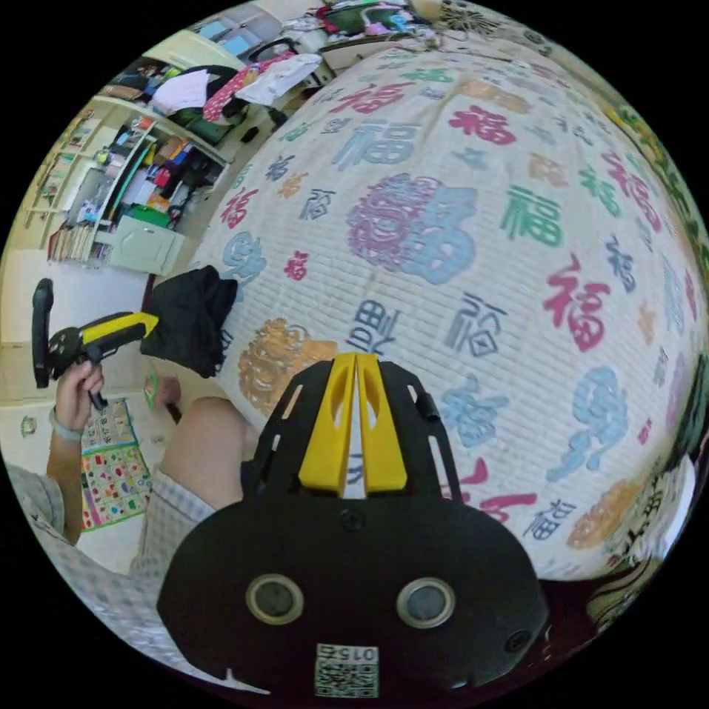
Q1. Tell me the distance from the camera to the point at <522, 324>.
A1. Close to 22.0 centimetres.

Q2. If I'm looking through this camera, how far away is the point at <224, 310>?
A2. Maybe 38.2 centimetres.

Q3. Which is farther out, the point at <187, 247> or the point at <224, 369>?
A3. It's the point at <187, 247>.

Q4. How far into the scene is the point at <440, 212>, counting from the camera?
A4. 25.6 centimetres, roughly.

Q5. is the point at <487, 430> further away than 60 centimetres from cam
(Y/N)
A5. N.

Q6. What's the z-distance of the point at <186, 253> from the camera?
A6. It's roughly 140.9 centimetres from the lens.

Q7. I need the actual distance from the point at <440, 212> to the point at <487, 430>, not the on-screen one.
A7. About 31.6 centimetres apart.

